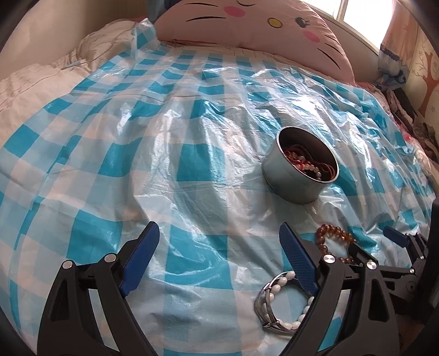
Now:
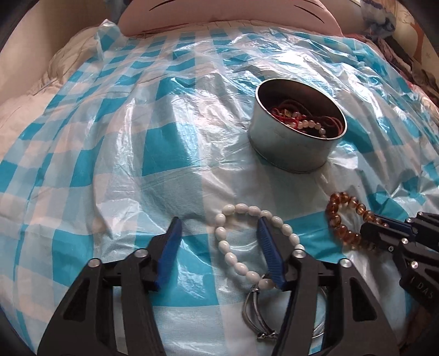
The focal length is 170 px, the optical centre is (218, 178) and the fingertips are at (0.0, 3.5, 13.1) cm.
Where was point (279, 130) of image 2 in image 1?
[288, 169]
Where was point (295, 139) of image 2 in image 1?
[298, 178]
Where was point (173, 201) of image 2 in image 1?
[203, 206]
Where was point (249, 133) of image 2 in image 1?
[263, 166]
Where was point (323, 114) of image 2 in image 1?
[322, 161]
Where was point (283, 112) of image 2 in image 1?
[291, 154]
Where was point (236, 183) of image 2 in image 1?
[250, 203]
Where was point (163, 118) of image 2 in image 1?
[197, 137]
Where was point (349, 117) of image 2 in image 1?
[342, 166]
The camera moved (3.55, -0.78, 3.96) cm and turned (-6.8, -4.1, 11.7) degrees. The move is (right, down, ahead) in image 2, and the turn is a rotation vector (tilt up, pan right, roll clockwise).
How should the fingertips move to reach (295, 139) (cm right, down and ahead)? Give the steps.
In image 1: (298, 178)
Lens distortion: too large to triangulate
Depth ≈ 12.0 cm
Right of the camera ≈ 6.1 cm
Down from the camera ≈ -3.0 cm
From the fingertips = (right, down, depth) - fingertips = (6.1, -3.0, 12.0) - (0.0, 3.5, 13.1) = (6.1, -6.5, -1.1) cm
If I closed now, would that point be between the fingertips? no
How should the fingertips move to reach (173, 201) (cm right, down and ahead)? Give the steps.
In image 1: (203, 206)
Lens distortion: small
Without the rotation = (203, 206) rotated by (6.8, 4.1, -11.7) degrees = (219, 187)
Disparity in x = 219 - 173 = 46 px
Pixels from centre = 219 - 218 = 1 px
Depth = (focal length * move right - pixels from centre * move ahead) / disparity = (170 * 3.55 - 1 * 3.96) / 46 = (603.5 - 3.96) / 46 = 599.54 / 46 = 13.0 cm
Right of the camera = (x - centre x) * depth / focal length = (173 - 218) * 13.0 / 170 = -3.4 cm
Down from the camera = (y - centre y) * depth / focal length = (201 - 178) * 13.0 / 170 = 1.8 cm
From the fingertips = (right, down, depth) - fingertips = (-3.4, 1.8, 13.0) - (0.0, 3.5, 13.1) = (-3.4, -1.7, -0.1) cm
If I closed now, would that point be between the fingertips? maybe
